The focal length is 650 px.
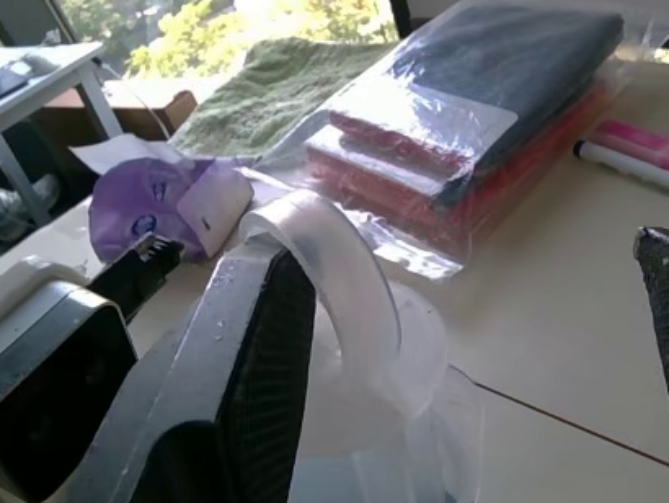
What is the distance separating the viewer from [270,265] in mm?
81

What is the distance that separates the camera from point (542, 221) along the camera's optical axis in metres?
0.456

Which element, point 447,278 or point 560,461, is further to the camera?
point 447,278

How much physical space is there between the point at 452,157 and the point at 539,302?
0.123m

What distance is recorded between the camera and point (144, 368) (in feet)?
0.224

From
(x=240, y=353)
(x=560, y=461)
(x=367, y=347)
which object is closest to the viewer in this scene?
(x=240, y=353)

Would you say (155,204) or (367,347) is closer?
(367,347)

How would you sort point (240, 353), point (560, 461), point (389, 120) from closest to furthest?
point (240, 353) < point (560, 461) < point (389, 120)

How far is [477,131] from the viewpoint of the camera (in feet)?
1.528

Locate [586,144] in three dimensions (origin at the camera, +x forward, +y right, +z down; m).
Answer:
(0.489, 0.198, -0.084)

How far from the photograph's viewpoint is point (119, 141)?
546mm

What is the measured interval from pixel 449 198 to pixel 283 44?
18.52 inches

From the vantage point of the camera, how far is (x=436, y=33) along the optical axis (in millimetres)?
593

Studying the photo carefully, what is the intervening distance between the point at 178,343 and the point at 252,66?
795 mm

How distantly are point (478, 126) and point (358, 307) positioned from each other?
1.304ft

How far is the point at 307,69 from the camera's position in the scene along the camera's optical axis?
80.7 cm

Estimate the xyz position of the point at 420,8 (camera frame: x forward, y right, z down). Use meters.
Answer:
(1.039, 0.141, -0.402)

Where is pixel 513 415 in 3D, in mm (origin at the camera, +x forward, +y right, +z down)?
(348, 97, 89)

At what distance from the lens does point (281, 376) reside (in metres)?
0.078

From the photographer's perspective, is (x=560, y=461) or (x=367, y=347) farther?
(x=560, y=461)

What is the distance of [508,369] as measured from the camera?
371mm

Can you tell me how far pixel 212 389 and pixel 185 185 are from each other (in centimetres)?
48.8
